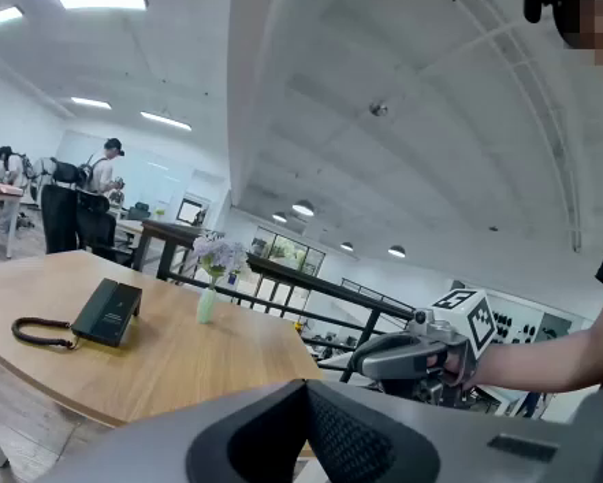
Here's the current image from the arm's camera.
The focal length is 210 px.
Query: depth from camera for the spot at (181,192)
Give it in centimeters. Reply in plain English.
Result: The spot at (181,192) appears at a camera distance of 495.0 centimeters.
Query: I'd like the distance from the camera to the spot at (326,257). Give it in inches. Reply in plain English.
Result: The range from the camera to the spot at (326,257) is 264.0 inches.
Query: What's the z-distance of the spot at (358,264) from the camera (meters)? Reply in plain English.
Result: In this image, the depth of the spot at (358,264) is roughly 6.811 meters.
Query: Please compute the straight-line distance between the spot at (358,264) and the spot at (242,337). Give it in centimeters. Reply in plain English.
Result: Measured in 3D, the distance from the spot at (358,264) to the spot at (242,337) is 652.2 centimeters.
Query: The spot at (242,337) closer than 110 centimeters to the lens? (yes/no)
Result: Yes.
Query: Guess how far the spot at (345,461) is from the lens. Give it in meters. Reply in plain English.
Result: Along the camera's viewing axis, the spot at (345,461) is 0.051 meters out.
